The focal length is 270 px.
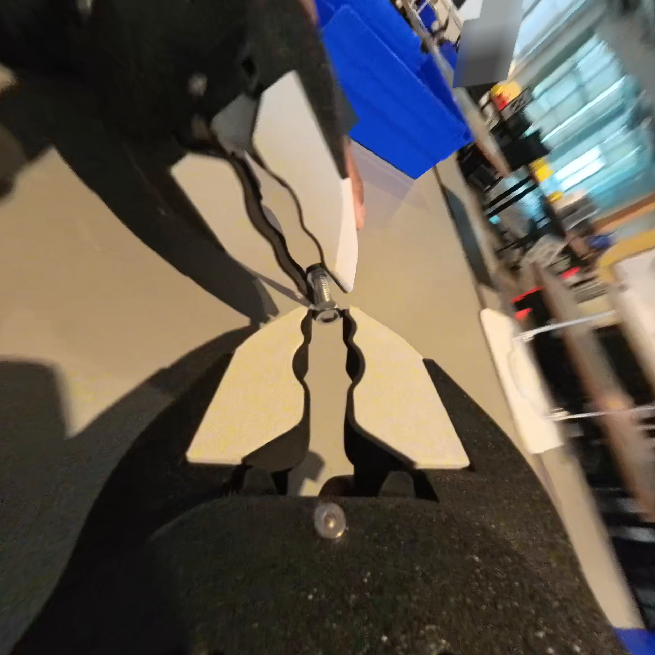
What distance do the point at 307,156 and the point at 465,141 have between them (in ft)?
1.454

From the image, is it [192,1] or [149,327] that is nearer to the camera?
[192,1]

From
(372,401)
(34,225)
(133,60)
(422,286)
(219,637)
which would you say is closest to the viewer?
(219,637)

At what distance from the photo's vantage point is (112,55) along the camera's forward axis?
101mm

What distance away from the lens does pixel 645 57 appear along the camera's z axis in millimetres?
4501

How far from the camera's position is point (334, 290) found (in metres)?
0.254

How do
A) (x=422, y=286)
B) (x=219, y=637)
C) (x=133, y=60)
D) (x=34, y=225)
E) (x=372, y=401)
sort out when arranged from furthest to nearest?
(x=422, y=286) > (x=34, y=225) > (x=133, y=60) > (x=372, y=401) > (x=219, y=637)

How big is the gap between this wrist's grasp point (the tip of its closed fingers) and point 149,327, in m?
0.096

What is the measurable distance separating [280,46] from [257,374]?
0.373 feet

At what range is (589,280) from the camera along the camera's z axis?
4.787 m

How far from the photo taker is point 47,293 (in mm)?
128

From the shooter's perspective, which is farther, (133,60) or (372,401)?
(133,60)

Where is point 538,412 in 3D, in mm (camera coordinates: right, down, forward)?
(346, 139, 450)

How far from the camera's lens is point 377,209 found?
366 mm

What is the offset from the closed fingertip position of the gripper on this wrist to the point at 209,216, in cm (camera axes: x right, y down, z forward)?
(-5.6, -4.2, -1.2)

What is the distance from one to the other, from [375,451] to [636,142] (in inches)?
310.57

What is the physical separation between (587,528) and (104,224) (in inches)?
27.09

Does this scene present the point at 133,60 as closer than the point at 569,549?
No

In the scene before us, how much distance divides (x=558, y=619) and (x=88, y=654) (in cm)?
6.3

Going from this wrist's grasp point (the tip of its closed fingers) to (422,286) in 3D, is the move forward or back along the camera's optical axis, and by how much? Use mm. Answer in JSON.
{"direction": "forward", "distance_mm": 224}

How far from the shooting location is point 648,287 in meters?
0.396

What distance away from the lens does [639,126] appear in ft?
15.563

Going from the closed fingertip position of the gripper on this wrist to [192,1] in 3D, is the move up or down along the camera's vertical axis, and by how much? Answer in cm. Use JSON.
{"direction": "up", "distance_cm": 9.7}

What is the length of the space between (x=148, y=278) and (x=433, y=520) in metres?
0.174

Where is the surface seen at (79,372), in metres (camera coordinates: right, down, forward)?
(-0.112, 0.020, 0.124)

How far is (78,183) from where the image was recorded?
154 millimetres

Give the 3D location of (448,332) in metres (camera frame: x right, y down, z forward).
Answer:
(0.161, 0.006, 0.366)
